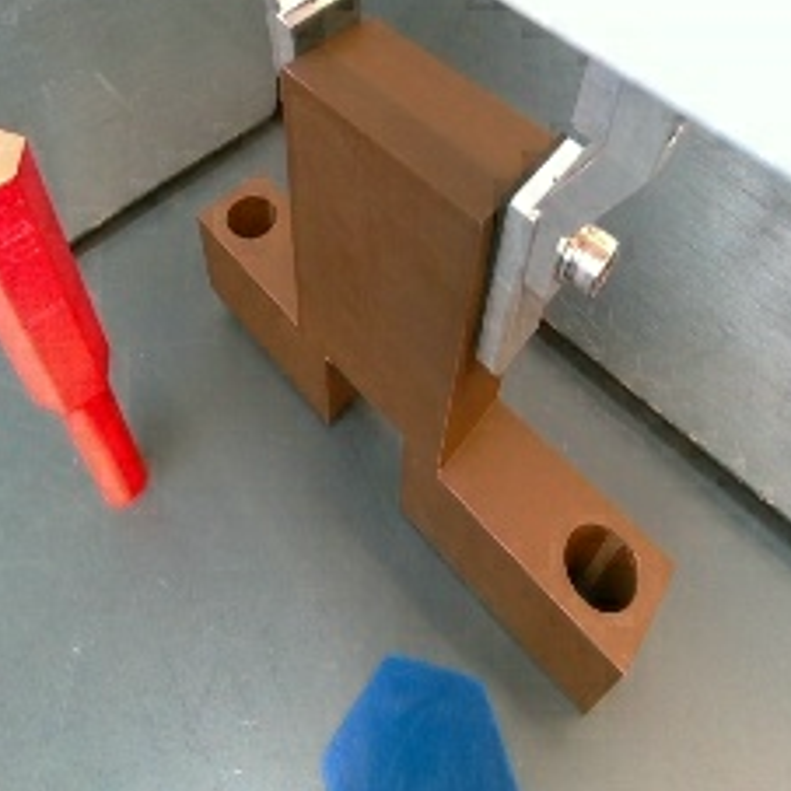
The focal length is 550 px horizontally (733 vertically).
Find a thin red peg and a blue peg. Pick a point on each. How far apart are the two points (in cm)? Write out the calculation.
Thin red peg: pixel (40, 302), depth: about 13.3 cm
Blue peg: pixel (418, 733), depth: about 6.1 cm
Offset across the image: about 9.5 cm
Depth offset = 13.3 - 6.1 = 7.2 cm
Straight-line distance = sqrt(offset across the image^2 + depth offset^2) = sqrt(9.5^2 + 7.2^2) = 11.9 cm
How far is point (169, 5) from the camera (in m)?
0.270
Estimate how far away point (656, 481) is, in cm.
19.6
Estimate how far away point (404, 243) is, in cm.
13.4
